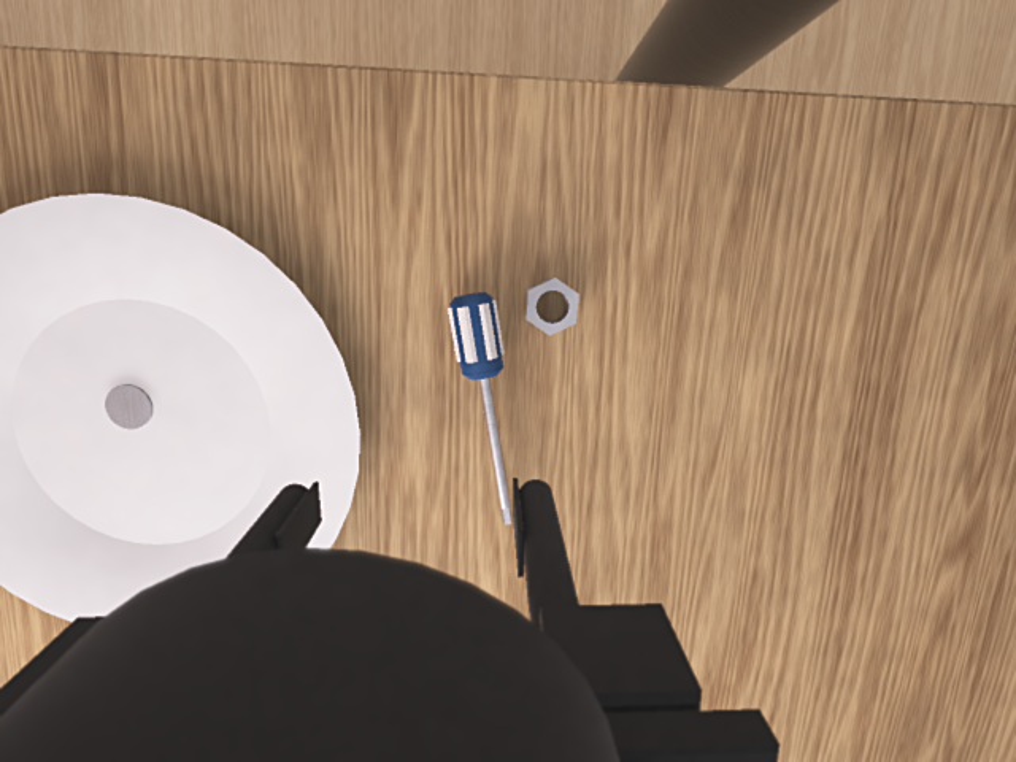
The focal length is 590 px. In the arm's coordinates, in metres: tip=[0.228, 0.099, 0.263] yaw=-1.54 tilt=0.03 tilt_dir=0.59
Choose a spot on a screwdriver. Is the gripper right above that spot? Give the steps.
Screwdriver: at (483, 364)
Spot straight below the gripper: (463, 363)
Offset right in the image ≈ 0.010 m
Offset up in the image ≈ 0.001 m
Image right, in the arm's axes = (cos(yaw), sin(yaw)) = (cos(-1.54), sin(-1.54)) = (0.031, -1.000)
Image up, in the arm's axes = (-sin(yaw), cos(yaw)) = (1.000, 0.031)
Move = offset right × image right + offset up × image up = 0.010 × (0.031, -1.000) + 0.001 × (1.000, 0.031) = (0.001, -0.010) m
Target = tip + move = (0.228, 0.099) + (0.001, -0.010) = (0.229, 0.089) m
Distance to move = √(0.001² + (-0.010)²) = 0.010 m
Lined up (within 0.02 m)? 0.010 < 0.02, so yes
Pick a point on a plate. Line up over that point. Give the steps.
Plate: at (202, 377)
Spot straight below the gripper: (463, 363)
Offset right in the image ≈ -0.141 m
Offset up in the image ≈ -0.009 m
Image right, in the arm's axes = (cos(yaw), sin(yaw)) = (cos(-1.54), sin(-1.54)) = (0.031, -1.000)
Image up, in the arm's axes = (-sin(yaw), cos(yaw)) = (1.000, 0.031)
Move = offset right × image right + offset up × image up = -0.141 × (0.031, -1.000) + (-0.009) × (1.000, 0.031) = (-0.013, 0.141) m
Target = tip + move = (0.228, 0.099) + (-0.013, 0.141) = (0.215, 0.240) m
Distance to move = √((-0.013)² + 0.141²) = 0.142 m
Lined up to begin with (within 0.02 m)? 0.142 ≥ 0.02, so no
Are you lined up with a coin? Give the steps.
Coin: at (129, 407)
Spot straight below the gripper: (463, 363)
Offset right in the image ≈ -0.181 m
Offset up in the image ≈ -0.024 m
Image right, in the arm's axes = (cos(yaw), sin(yaw)) = (cos(-1.54), sin(-1.54)) = (0.031, -1.000)
Image up, in the arm's axes = (-sin(yaw), cos(yaw)) = (1.000, 0.031)
Move = offset right × image right + offset up × image up = -0.181 × (0.031, -1.000) + (-0.024) × (1.000, 0.031) = (-0.030, 0.180) m
Target = tip + move = (0.228, 0.099) + (-0.030, 0.180) = (0.198, 0.279) m
Distance to move = √((-0.030)² + 0.180²) = 0.182 m
Lined up (within 0.02 m)? 0.182 ≥ 0.02, so no
